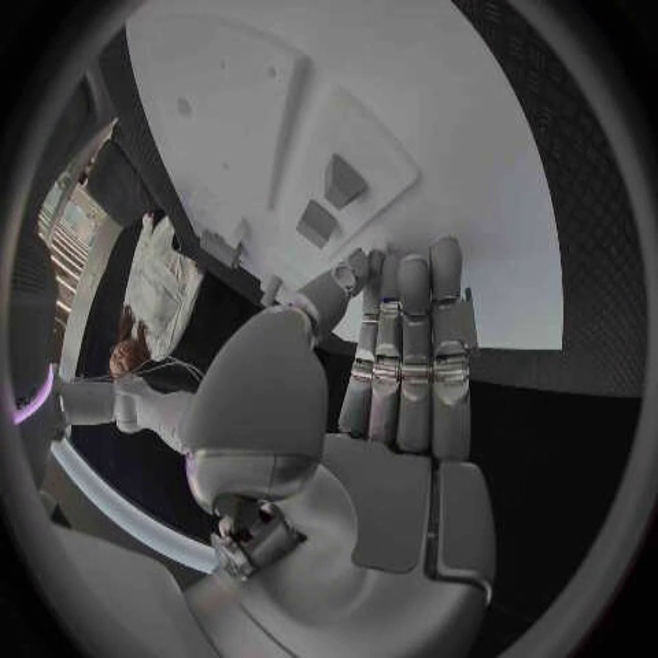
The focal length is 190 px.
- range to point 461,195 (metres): 0.07
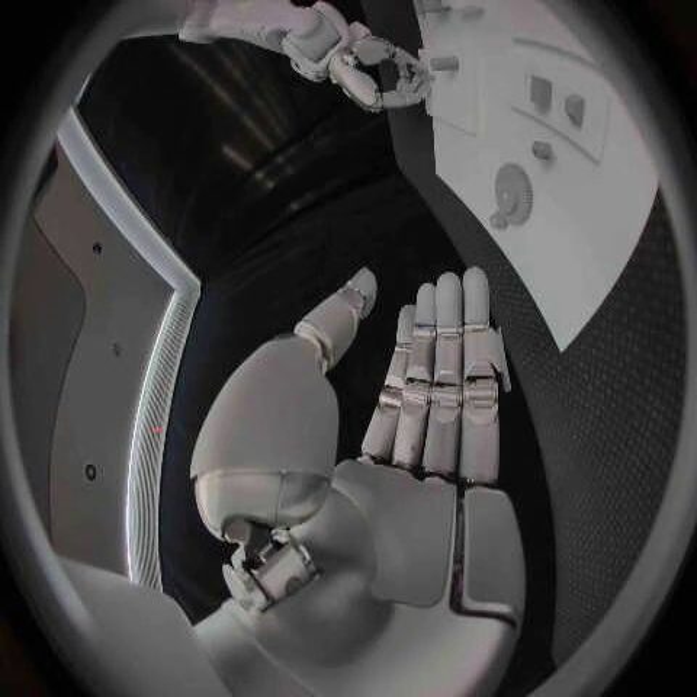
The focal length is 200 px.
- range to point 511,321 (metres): 0.27
